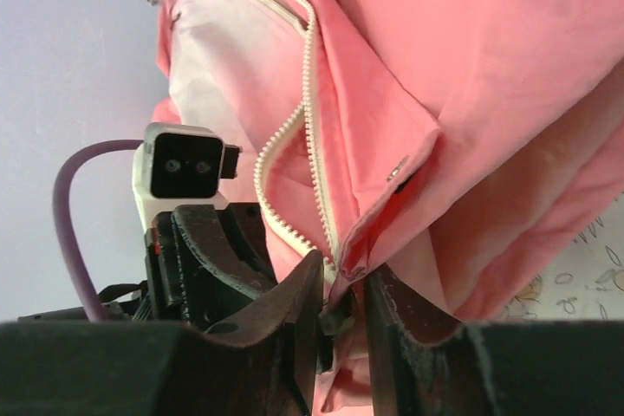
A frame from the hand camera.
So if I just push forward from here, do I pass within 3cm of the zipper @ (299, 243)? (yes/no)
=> Yes.
